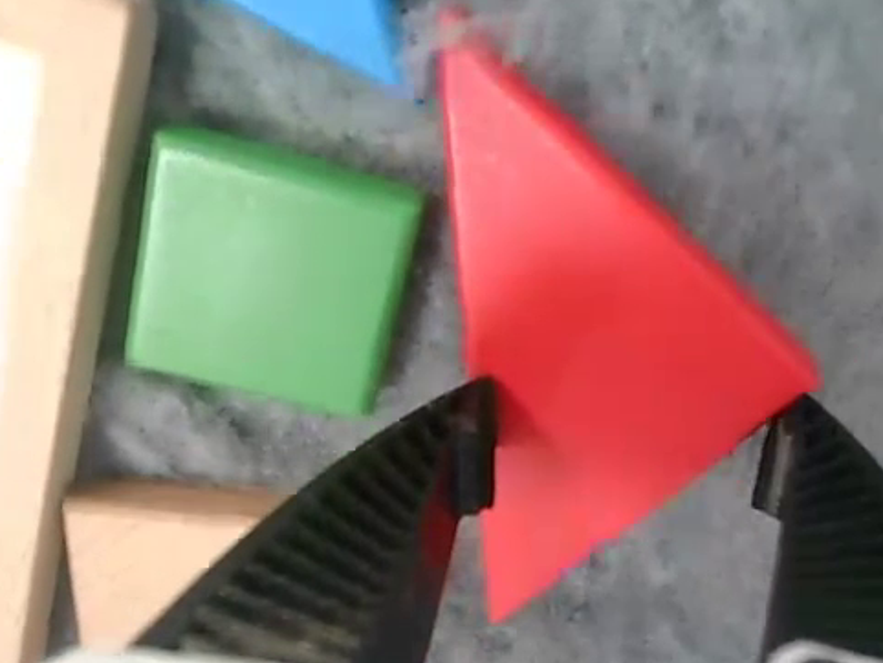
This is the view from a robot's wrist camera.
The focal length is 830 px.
Would a robot that believes the green square is further left than the red triangle @ <634, 361> in this view be mistaken?
No

Would taping a card over the left half of the image leave the green square mostly uncovered?
No

From the camera's view, which way should the red triangle @ <634, 361> be slid if it is meant to get closer to the tan triangle @ <141, 539> sideways: left or right?
Left

Would a gripper nudging the tan triangle @ <141, 539> straight to the image's vertical midline push it left or right?
Right

